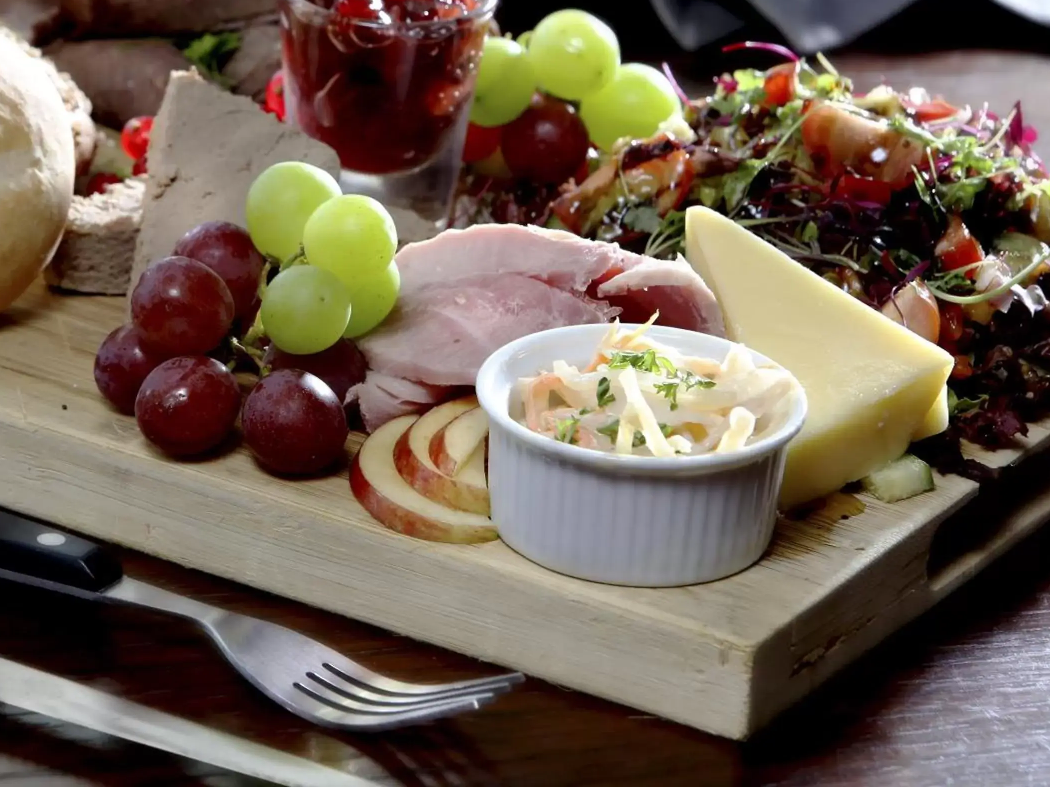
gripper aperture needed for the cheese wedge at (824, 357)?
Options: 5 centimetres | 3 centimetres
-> 5 centimetres
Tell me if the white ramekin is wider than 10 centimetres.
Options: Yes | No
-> No
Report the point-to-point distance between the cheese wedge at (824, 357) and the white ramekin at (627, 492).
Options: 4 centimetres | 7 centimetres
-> 7 centimetres
